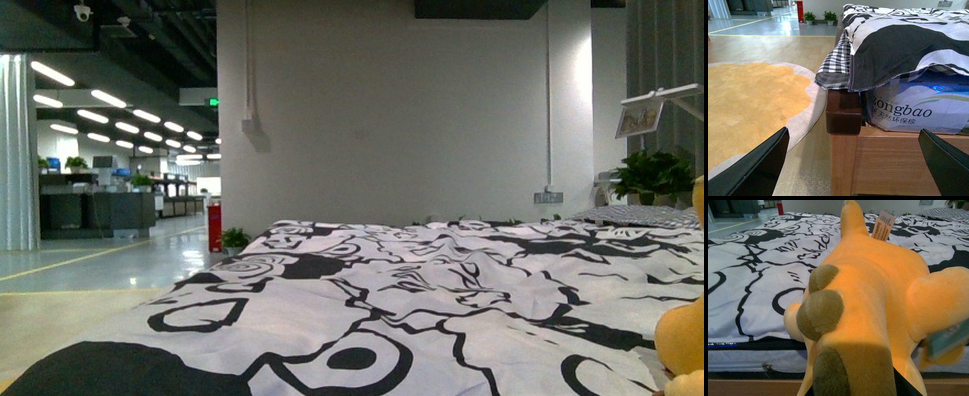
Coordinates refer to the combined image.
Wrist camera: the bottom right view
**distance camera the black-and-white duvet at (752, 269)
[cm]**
around 34.6 cm

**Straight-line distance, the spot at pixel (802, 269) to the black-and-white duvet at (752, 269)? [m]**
around 0.107 m

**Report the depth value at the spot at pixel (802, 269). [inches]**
around 13.6 in

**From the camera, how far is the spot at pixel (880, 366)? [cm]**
around 6.2 cm

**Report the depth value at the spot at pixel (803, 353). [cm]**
around 23.9 cm

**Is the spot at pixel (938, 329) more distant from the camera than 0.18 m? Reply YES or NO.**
NO

